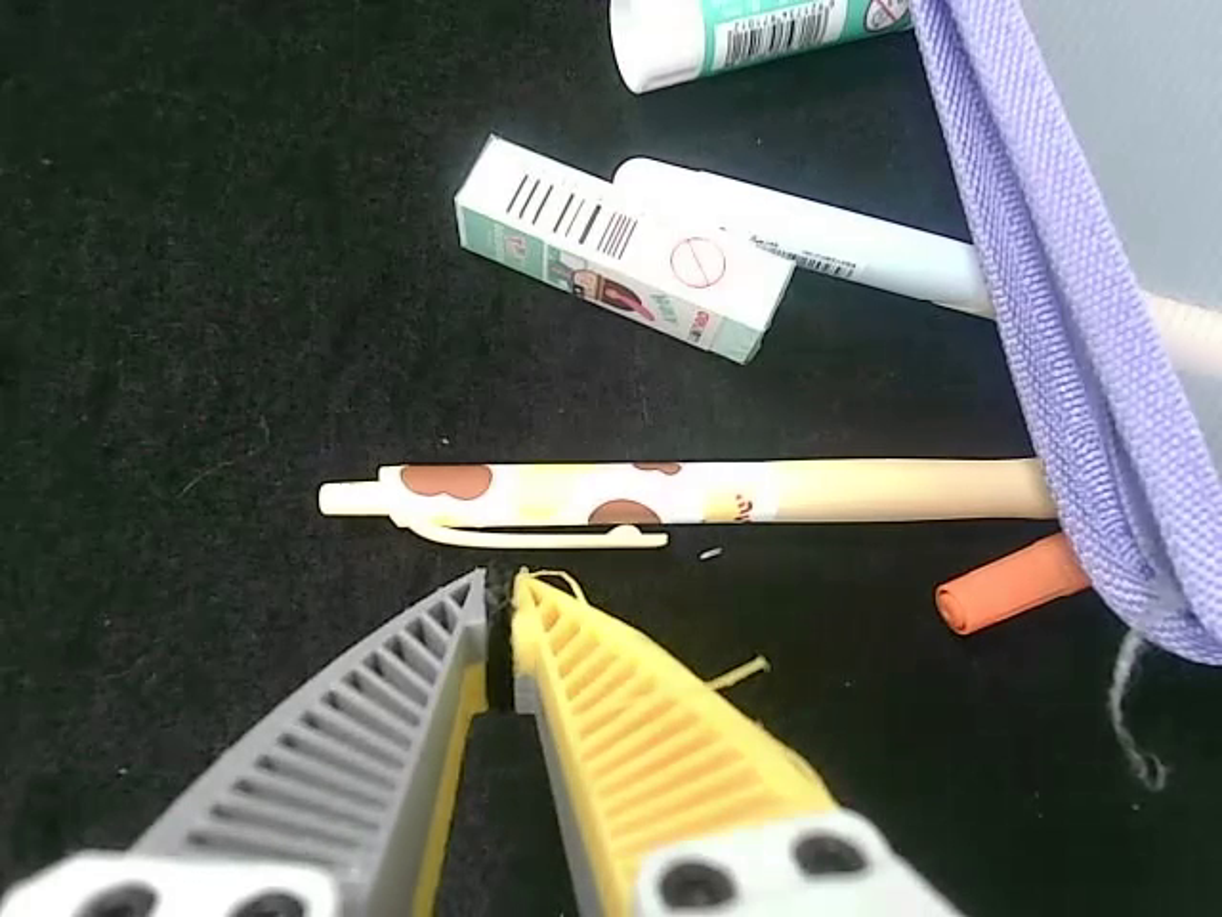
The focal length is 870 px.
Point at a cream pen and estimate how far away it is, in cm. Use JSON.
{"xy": [707, 490], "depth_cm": 15.5}
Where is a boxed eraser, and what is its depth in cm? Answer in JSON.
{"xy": [621, 251], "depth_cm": 16.1}
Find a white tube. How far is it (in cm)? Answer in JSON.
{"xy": [821, 237], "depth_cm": 16.9}
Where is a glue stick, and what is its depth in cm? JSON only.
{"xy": [745, 35], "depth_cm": 18.1}
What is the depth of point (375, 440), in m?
0.16
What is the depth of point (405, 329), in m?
0.17
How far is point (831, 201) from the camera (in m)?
0.18
